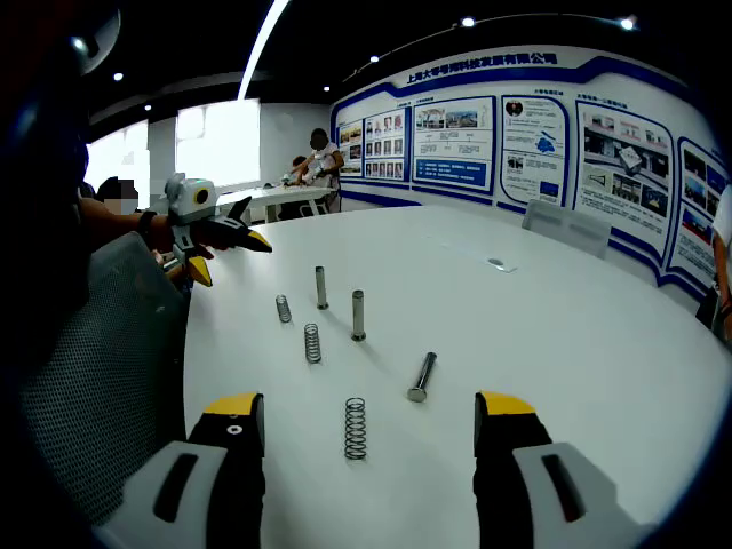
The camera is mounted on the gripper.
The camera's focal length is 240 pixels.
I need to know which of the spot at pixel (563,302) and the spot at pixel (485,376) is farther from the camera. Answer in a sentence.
Between the spot at pixel (563,302) and the spot at pixel (485,376), the one lying at greater depth is the spot at pixel (563,302).
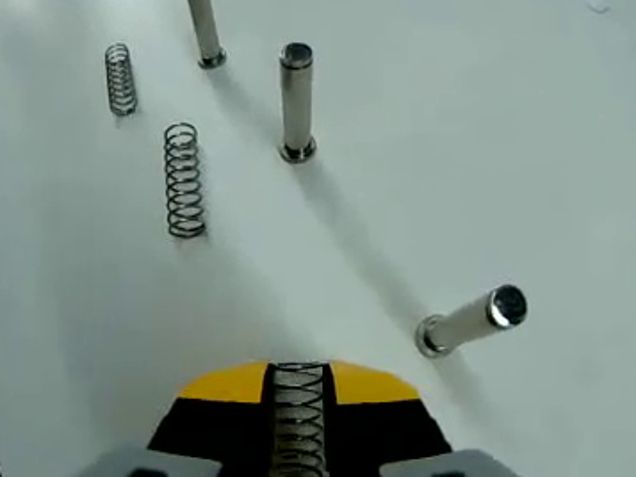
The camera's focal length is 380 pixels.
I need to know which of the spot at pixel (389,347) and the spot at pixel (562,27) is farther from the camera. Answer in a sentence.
Between the spot at pixel (389,347) and the spot at pixel (562,27), the one lying at greater depth is the spot at pixel (562,27).
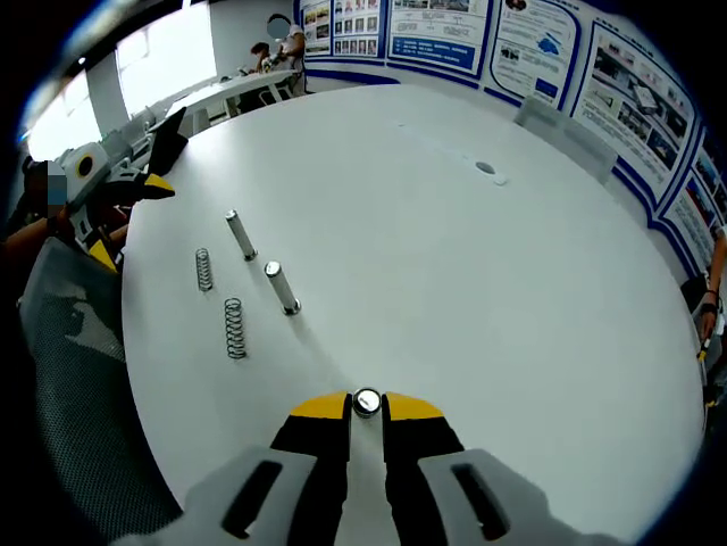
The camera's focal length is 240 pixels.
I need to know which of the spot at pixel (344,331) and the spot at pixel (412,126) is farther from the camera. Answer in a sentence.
Between the spot at pixel (344,331) and the spot at pixel (412,126), the one lying at greater depth is the spot at pixel (412,126).
